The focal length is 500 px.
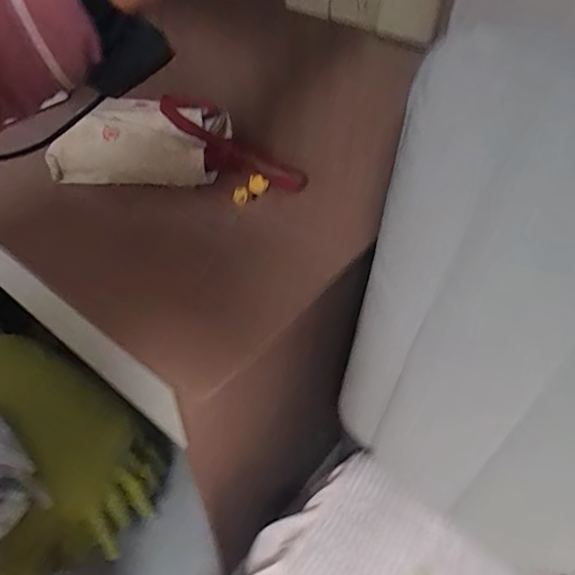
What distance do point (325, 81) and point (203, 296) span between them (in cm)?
39.9

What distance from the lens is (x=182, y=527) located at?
1.295m

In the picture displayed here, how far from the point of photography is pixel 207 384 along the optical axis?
72.5 cm

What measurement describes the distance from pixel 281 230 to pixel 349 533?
0.494m

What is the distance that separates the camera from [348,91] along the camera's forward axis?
77.1 centimetres

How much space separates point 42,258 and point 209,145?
34.0 centimetres

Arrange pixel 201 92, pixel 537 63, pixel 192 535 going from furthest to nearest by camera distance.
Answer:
pixel 192 535
pixel 201 92
pixel 537 63

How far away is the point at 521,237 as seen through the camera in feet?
1.685

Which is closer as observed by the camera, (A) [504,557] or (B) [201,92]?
(A) [504,557]

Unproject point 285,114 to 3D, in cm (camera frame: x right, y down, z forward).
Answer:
(-0.4, -30.4, 86.8)

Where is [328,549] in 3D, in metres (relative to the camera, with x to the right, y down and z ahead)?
(0.064, 0.406, 0.776)

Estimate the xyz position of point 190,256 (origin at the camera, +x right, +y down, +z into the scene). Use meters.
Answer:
(-0.152, -0.049, 0.783)

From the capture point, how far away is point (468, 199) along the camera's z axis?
1.733 ft

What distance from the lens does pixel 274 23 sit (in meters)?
0.798

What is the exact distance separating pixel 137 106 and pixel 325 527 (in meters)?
0.835

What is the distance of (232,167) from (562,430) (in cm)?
66.7

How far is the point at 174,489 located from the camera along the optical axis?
1332 mm

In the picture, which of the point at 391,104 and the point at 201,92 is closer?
the point at 391,104

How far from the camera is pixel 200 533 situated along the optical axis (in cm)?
129.2

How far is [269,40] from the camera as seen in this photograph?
0.806 m

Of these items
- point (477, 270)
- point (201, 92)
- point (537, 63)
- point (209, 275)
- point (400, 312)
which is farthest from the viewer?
point (201, 92)

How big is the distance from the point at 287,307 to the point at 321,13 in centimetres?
44.4

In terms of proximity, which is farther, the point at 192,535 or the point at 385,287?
the point at 192,535
